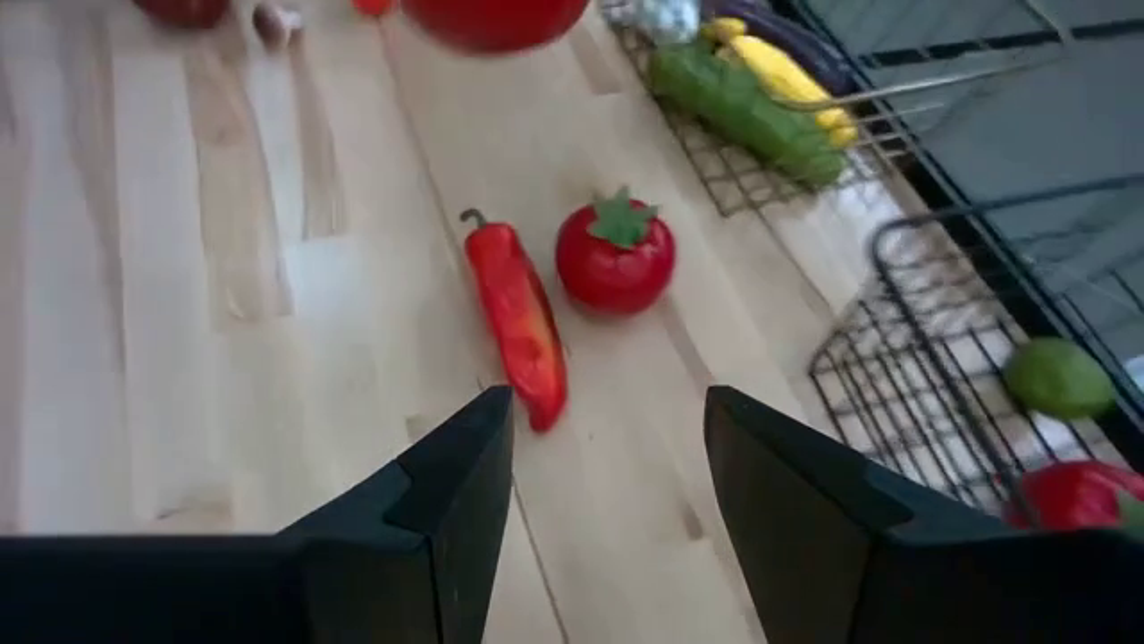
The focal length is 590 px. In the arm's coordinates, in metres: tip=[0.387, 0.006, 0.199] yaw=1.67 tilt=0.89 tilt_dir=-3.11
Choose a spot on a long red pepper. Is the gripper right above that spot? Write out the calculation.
Long red pepper: pixel (513, 301)
Spot straight below the gripper: (554, 565)
Error right in the picture ≈ -0.027 m
Error up in the picture ≈ 0.128 m
Picture right, in the arm's axes = (cos(yaw), sin(yaw)) = (cos(1.67), sin(1.67)) = (-0.099, 0.995)
Picture up, in the arm's axes = (-sin(yaw), cos(yaw)) = (-0.995, -0.099)
Move = error right × picture right + error up × picture up = -0.027 × (-0.099, 0.995) + 0.128 × (-0.995, -0.099) = (-0.125, -0.040) m
Target = tip + move = (0.387, 0.006) + (-0.125, -0.040) = (0.262, -0.034) m
Length of the move = √((-0.125)² + (-0.040)²) = 0.131 m
Lined up (within 0.02 m)? 0.131 ≥ 0.02, so no
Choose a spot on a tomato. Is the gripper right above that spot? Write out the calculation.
Tomato: pixel (614, 242)
Spot straight below the gripper: (554, 565)
Error right in the picture ≈ 0.024 m
Error up in the picture ≈ 0.150 m
Picture right, in the arm's axes = (cos(yaw), sin(yaw)) = (cos(1.67), sin(1.67)) = (-0.099, 0.995)
Picture up, in the arm's axes = (-sin(yaw), cos(yaw)) = (-0.995, -0.099)
Move = error right × picture right + error up × picture up = 0.024 × (-0.099, 0.995) + 0.150 × (-0.995, -0.099) = (-0.152, 0.009) m
Target = tip + move = (0.387, 0.006) + (-0.152, 0.009) = (0.235, 0.015) m
Length of the move = √((-0.152)² + 0.009²) = 0.152 m
Lined up (within 0.02 m)? 0.152 ≥ 0.02, so no
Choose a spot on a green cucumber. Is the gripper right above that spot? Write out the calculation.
Green cucumber: pixel (708, 86)
Spot straight below the gripper: (554, 565)
Error right in the picture ≈ 0.101 m
Error up in the picture ≈ 0.311 m
Picture right, in the arm's axes = (cos(yaw), sin(yaw)) = (cos(1.67), sin(1.67)) = (-0.099, 0.995)
Picture up, in the arm's axes = (-sin(yaw), cos(yaw)) = (-0.995, -0.099)
Move = error right × picture right + error up × picture up = 0.101 × (-0.099, 0.995) + 0.311 × (-0.995, -0.099) = (-0.319, 0.070) m
Target = tip + move = (0.387, 0.006) + (-0.319, 0.070) = (0.068, 0.076) m
Length of the move = √((-0.319)² + 0.070²) = 0.327 m
Lined up (within 0.02 m)? 0.327 ≥ 0.02, so no
